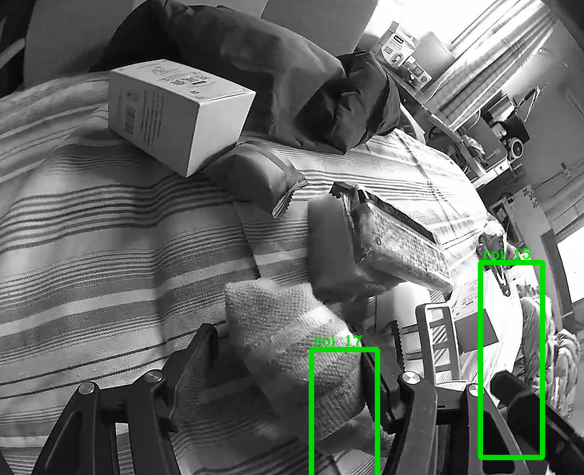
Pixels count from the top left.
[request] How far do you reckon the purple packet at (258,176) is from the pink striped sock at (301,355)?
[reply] My estimate is 4.0 inches.
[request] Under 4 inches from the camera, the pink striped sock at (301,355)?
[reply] Yes
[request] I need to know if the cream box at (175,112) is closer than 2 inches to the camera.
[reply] No
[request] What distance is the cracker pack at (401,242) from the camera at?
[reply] That's 5.0 inches.
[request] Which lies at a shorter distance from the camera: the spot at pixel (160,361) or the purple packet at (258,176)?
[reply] The nearer one is the spot at pixel (160,361).
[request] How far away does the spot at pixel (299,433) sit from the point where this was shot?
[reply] Around 3.1 inches.
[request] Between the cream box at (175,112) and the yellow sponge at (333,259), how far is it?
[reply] Looks like 4.8 inches.
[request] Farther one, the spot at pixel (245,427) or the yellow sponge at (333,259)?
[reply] The yellow sponge at (333,259) sits farther back.
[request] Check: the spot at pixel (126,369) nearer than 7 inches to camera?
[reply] Yes
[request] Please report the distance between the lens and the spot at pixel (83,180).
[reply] It's about 4.4 inches away.
